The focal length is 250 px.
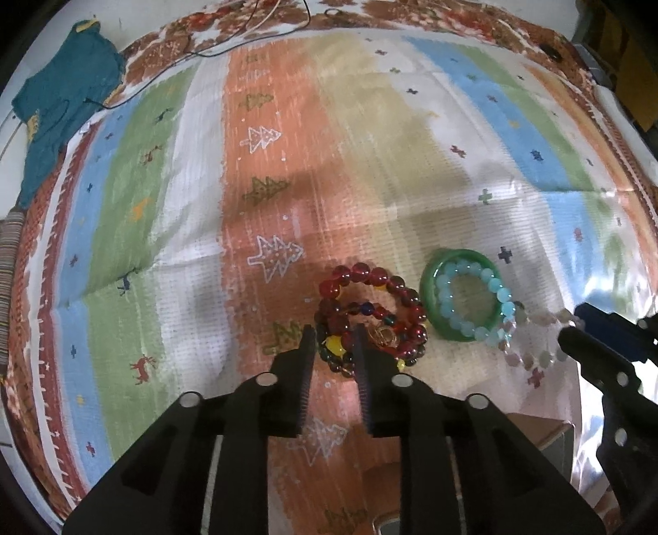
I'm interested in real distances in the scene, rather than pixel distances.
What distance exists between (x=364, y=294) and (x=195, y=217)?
158 mm

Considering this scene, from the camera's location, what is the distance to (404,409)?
6.6cm

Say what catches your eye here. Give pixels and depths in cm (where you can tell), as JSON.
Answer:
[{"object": "pale pink-white bead bracelet", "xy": [535, 342]}, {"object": "teal garment", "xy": [62, 107]}, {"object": "striped patterned cloth", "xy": [287, 165], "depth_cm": 21.2}, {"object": "light-blue bead bracelet", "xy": [477, 296]}]

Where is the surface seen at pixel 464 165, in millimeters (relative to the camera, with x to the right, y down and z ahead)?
(127, -103, 207)

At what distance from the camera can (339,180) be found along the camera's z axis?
204mm

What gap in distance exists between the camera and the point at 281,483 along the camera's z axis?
0.421ft

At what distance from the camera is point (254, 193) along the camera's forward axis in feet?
0.666

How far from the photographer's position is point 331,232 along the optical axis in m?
0.193

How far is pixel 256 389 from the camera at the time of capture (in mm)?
72

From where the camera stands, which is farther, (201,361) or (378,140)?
(378,140)

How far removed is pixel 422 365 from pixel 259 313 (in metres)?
0.122

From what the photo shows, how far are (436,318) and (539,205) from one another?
17.6 centimetres

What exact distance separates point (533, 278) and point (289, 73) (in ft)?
1.202

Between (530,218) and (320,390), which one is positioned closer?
(320,390)

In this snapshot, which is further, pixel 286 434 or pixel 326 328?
pixel 326 328

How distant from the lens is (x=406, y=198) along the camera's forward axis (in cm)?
19.8

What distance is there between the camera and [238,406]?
0.064m

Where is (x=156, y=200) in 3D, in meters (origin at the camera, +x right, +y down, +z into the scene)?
(-0.178, -0.071, 0.202)
